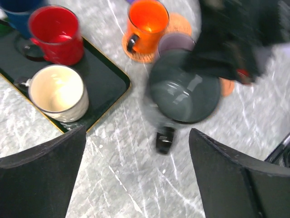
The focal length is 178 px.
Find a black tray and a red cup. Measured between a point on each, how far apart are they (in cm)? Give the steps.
Black tray: pixel (104, 77), depth ≈ 40.7 cm
Red cup: pixel (54, 34), depth ≈ 38.0 cm
Offset in the image plane ≈ 13.5 cm
Depth offset = 40.7 - 38.0 = 2.7 cm
Total distance = √(offset in the image plane² + depth offset²) = √(13.5² + 2.7²) = 13.8 cm
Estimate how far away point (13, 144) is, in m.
0.34
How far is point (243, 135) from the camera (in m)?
0.43
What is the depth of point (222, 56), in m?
0.17
